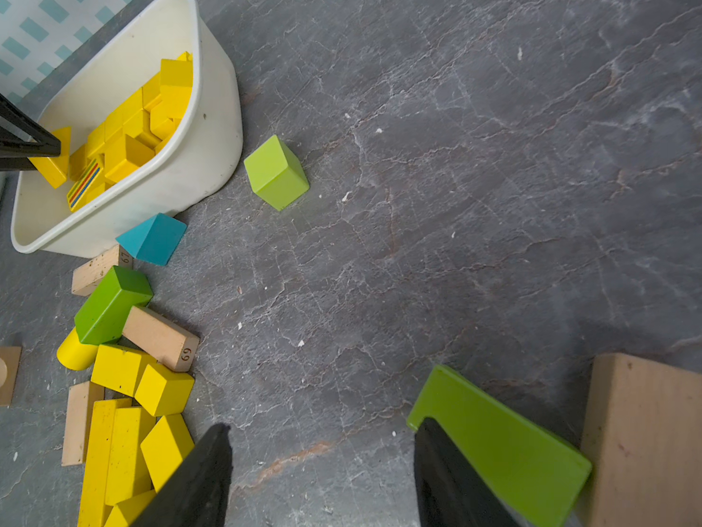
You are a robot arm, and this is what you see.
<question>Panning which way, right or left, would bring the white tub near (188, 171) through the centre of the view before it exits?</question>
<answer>Left.</answer>
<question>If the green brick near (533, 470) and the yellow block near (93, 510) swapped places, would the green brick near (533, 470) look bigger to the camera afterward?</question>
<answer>No.</answer>
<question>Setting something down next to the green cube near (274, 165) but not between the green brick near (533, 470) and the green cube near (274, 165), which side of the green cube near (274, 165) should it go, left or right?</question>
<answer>Left.</answer>
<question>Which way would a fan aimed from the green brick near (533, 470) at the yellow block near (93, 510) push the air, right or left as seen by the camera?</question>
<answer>Left.</answer>
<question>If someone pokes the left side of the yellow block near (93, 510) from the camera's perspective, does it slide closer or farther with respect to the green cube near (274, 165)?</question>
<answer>Closer.</answer>
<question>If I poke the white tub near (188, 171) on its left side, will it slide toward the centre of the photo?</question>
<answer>Yes.</answer>
